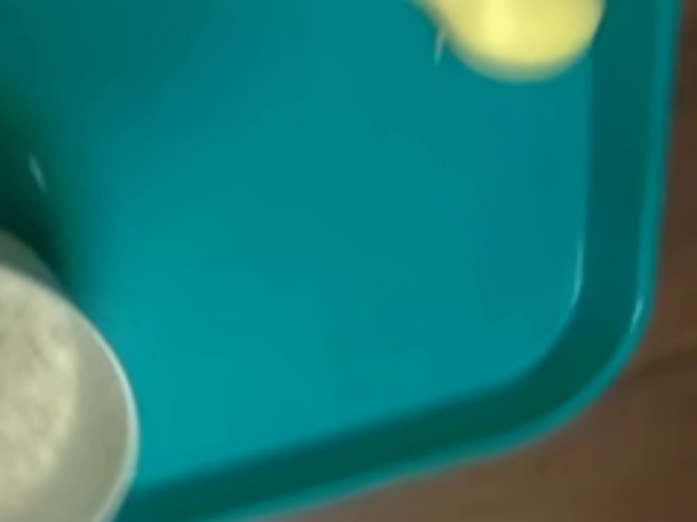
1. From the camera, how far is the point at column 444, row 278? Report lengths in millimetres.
314
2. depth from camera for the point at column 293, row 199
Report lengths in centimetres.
27.9
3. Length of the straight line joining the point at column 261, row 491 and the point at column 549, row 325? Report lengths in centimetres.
11.1
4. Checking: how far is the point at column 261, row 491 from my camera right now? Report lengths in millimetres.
319
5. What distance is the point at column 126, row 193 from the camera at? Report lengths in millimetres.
257
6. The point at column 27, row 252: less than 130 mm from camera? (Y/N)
N
